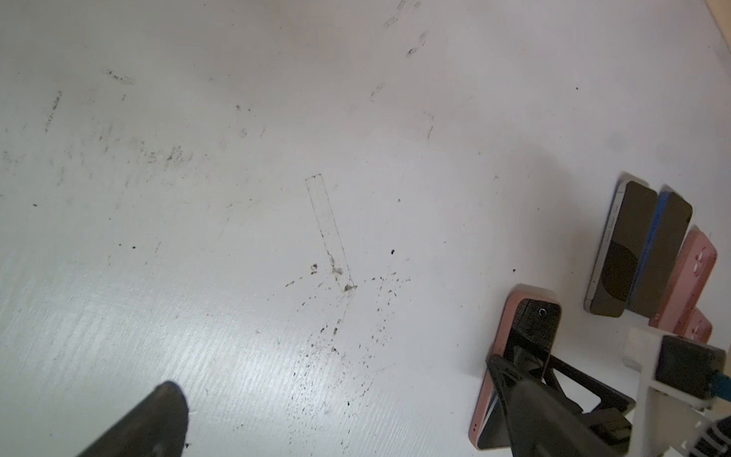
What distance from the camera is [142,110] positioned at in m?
0.171

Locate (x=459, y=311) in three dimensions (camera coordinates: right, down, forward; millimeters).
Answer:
(83, 68, 305)

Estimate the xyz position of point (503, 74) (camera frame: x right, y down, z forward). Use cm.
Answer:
(11.7, -12.3, 28.3)

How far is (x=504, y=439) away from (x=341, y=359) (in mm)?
213

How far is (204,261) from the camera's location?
19.8cm

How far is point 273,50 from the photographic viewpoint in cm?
19.6

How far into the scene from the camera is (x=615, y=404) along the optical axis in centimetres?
30.9

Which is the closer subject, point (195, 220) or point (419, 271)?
point (195, 220)

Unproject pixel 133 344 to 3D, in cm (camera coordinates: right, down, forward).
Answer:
(-13.5, 6.3, 18.9)

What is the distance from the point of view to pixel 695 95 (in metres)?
0.432

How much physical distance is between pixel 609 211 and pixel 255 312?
0.391 meters

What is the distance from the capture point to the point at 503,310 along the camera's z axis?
1.091 feet

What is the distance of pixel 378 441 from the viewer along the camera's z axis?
0.288 metres

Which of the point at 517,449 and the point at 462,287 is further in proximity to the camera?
the point at 462,287

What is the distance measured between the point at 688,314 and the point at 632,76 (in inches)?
13.76

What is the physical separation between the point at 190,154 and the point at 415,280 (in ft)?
0.610

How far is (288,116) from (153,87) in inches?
2.96

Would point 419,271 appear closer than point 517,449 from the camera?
No

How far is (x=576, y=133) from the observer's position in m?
0.339

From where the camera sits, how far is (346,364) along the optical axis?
260mm

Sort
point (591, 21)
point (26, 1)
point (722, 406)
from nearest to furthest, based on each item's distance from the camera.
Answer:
point (26, 1), point (722, 406), point (591, 21)

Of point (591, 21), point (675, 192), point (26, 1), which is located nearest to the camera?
point (26, 1)

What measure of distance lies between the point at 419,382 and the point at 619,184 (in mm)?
307
